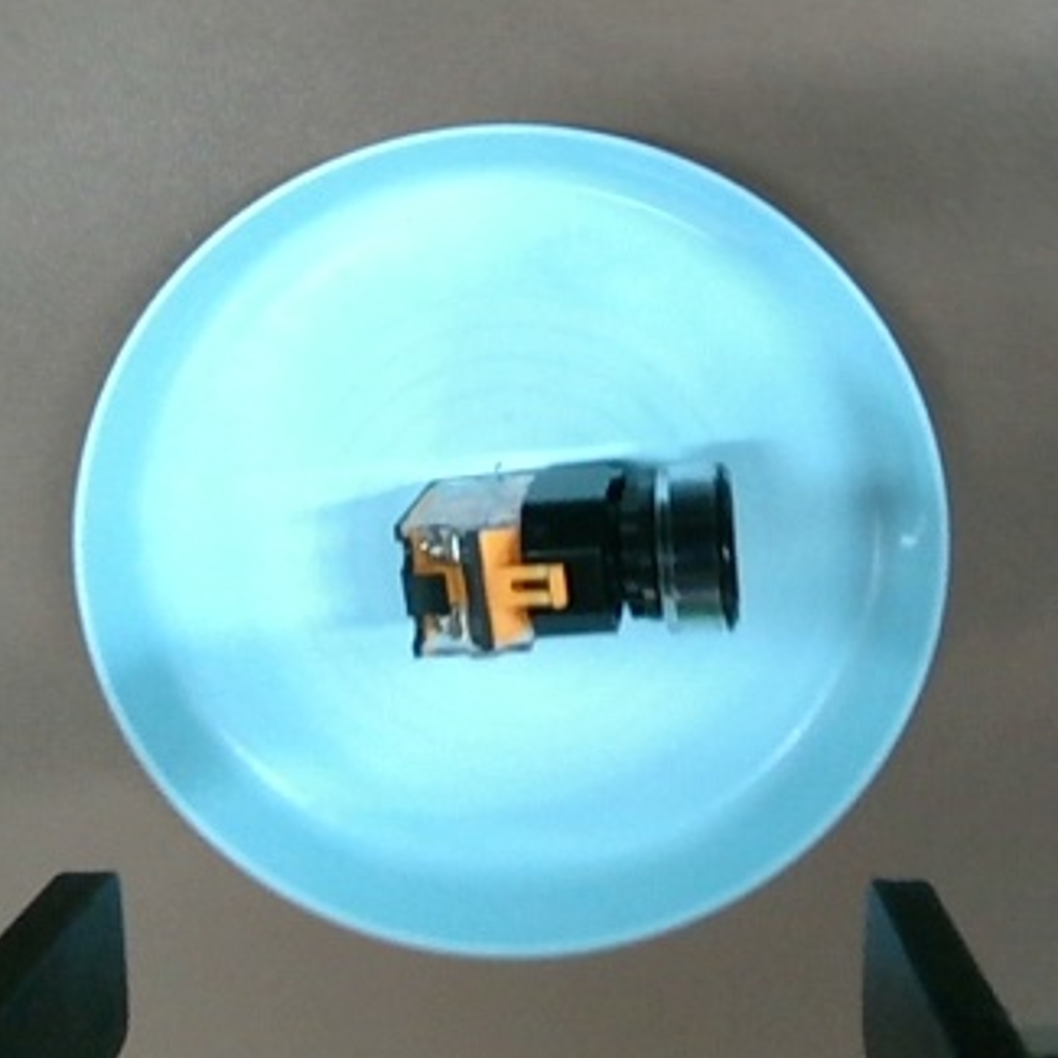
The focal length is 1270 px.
Quick check: the light blue plate wider than 13 cm? True or false?
true
